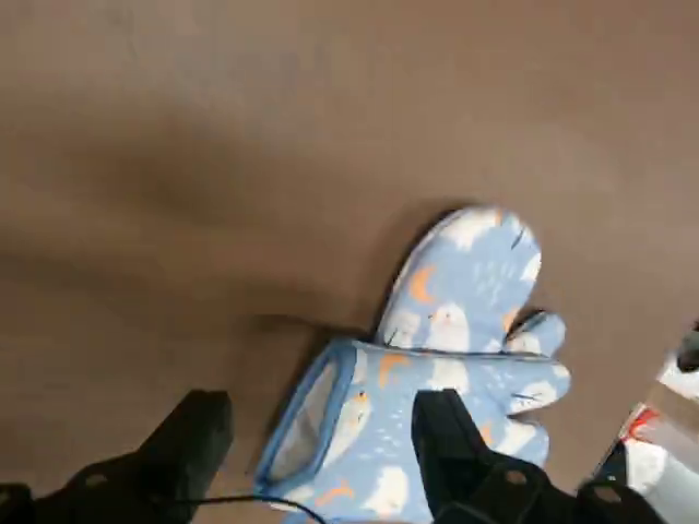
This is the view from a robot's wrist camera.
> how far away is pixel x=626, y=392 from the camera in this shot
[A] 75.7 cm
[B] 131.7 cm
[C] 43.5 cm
[C]
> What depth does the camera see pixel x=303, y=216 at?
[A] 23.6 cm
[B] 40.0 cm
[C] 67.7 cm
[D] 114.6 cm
[A]
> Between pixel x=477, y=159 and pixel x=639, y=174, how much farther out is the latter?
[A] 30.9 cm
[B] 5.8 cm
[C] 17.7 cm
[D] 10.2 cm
[B]
